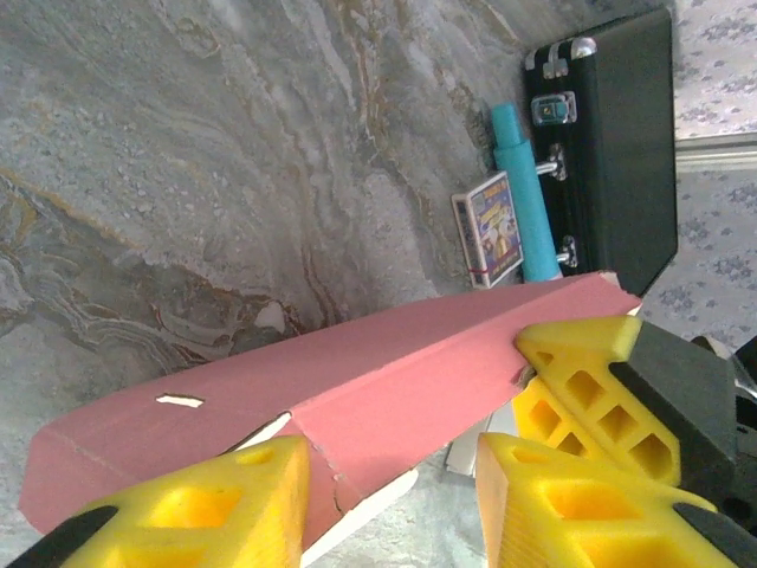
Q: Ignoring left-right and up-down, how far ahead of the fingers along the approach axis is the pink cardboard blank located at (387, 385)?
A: 0.030 metres
